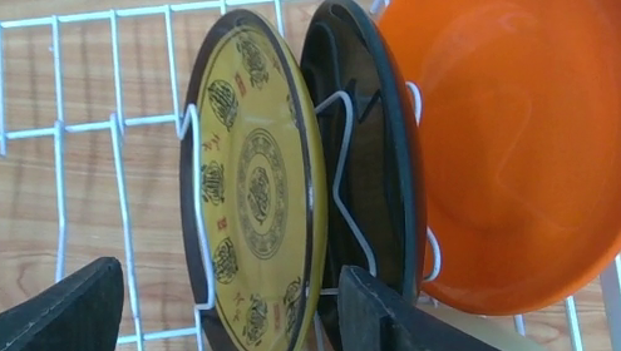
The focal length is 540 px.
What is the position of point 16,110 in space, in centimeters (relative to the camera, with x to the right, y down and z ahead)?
(-16.6, -3.7, 29.0)

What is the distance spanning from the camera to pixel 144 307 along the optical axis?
11.05 inches

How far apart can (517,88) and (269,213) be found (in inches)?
4.19

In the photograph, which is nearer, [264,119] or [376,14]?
[264,119]

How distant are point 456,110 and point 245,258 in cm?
10.9

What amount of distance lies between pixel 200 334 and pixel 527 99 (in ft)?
0.621

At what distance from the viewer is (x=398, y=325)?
0.096 meters

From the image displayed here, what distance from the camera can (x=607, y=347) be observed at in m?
0.313

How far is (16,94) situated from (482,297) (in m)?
0.263

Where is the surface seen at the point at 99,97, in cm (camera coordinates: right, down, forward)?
(-12.0, -4.5, 29.8)

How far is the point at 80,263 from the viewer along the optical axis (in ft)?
0.919

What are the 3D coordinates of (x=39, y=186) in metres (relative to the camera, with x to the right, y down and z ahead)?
(-0.151, 0.006, 0.284)

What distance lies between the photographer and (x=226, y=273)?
24.1cm

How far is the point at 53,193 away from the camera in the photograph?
0.285 meters

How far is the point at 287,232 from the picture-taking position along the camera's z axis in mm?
190

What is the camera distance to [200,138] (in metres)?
0.254

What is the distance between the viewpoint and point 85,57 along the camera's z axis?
301mm

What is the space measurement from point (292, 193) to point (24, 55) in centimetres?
20.8

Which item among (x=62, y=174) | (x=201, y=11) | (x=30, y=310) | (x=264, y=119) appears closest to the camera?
(x=30, y=310)

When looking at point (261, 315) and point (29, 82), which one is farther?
point (29, 82)

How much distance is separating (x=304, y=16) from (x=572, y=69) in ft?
0.543

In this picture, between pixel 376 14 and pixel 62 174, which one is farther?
pixel 376 14

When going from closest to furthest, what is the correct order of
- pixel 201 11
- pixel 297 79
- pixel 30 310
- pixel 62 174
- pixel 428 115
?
1. pixel 30 310
2. pixel 297 79
3. pixel 428 115
4. pixel 62 174
5. pixel 201 11
